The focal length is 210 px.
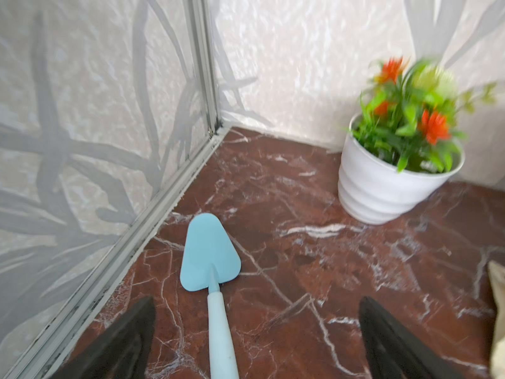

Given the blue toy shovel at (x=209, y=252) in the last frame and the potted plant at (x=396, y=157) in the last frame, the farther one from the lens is the blue toy shovel.
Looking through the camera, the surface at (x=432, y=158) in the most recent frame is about 20 cm away.
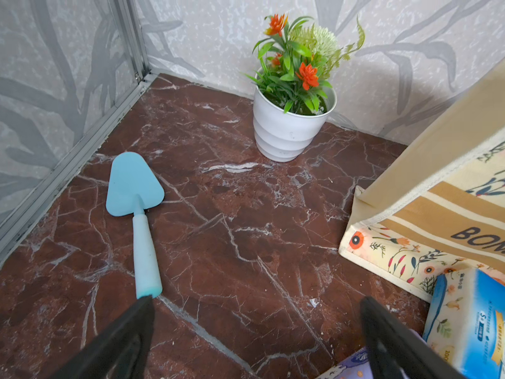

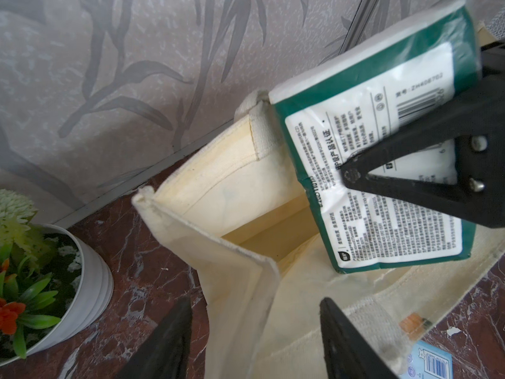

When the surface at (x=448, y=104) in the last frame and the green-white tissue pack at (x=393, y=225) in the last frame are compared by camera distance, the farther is the green-white tissue pack at (x=393, y=225) in the last frame.
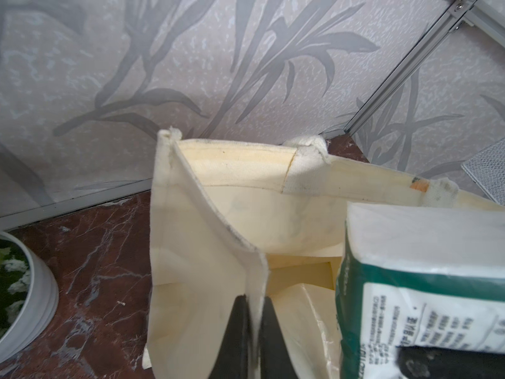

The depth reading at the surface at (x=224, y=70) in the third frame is 42 cm.
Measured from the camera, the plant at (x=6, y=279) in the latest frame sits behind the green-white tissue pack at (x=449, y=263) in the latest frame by 15 cm.
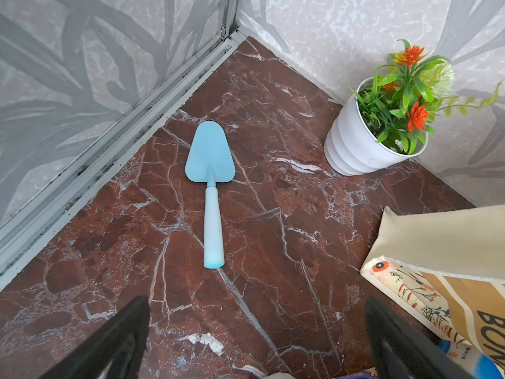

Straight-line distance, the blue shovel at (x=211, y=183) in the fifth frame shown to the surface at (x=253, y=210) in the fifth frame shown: 7 cm.
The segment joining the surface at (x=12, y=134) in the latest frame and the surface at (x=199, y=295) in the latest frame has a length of 27 cm.
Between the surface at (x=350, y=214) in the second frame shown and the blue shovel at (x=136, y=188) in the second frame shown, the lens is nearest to the blue shovel at (x=136, y=188) in the second frame shown.
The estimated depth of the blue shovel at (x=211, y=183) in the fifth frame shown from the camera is 31 cm.
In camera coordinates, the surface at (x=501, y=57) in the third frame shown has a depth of 10 cm.
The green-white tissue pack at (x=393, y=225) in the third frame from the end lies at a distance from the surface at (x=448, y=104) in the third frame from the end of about 7 cm.
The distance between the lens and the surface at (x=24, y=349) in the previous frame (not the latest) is 27 cm.
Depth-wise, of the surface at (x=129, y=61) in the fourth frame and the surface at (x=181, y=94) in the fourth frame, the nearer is the surface at (x=129, y=61) in the fourth frame.
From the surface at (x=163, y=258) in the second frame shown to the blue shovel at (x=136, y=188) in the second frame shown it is 10 cm.
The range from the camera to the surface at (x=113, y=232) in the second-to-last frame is 36 cm.
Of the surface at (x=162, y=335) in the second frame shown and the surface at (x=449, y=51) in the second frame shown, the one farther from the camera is the surface at (x=449, y=51) in the second frame shown.
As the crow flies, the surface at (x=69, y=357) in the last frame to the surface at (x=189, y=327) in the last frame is 23 cm.
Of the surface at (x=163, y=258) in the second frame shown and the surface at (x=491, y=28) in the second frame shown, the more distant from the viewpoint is the surface at (x=491, y=28) in the second frame shown.
